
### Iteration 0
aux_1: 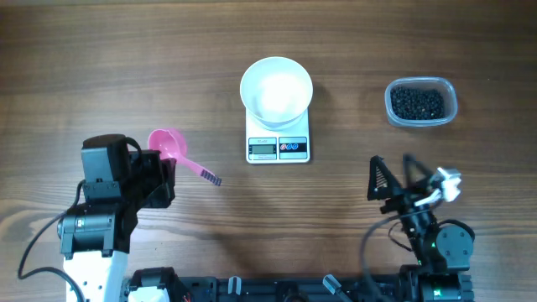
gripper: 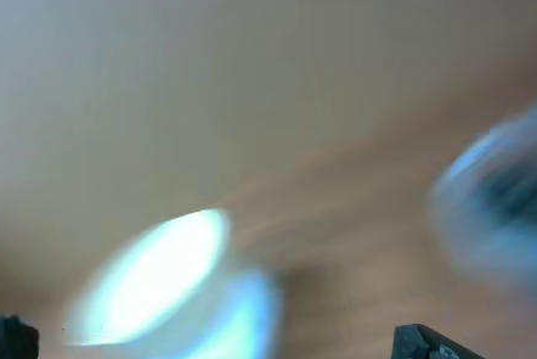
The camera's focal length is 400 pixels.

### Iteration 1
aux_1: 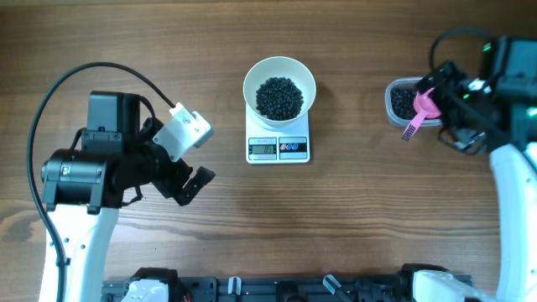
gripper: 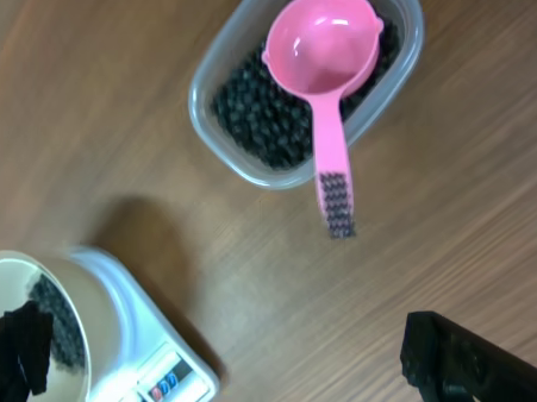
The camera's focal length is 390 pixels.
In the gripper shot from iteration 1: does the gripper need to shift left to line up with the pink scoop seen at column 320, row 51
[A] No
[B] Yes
A
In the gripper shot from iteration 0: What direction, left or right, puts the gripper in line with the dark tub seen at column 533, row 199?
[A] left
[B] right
B
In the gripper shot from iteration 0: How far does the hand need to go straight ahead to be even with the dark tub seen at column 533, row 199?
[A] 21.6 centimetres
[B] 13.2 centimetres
B
